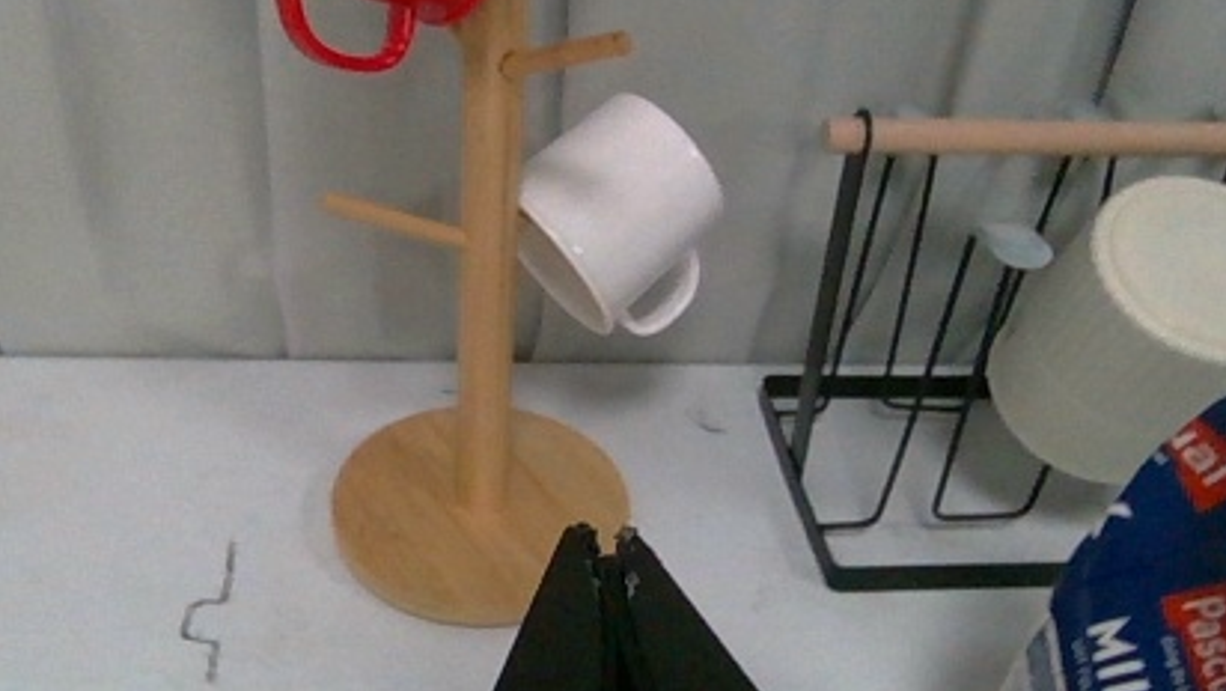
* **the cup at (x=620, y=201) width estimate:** 8 centimetres
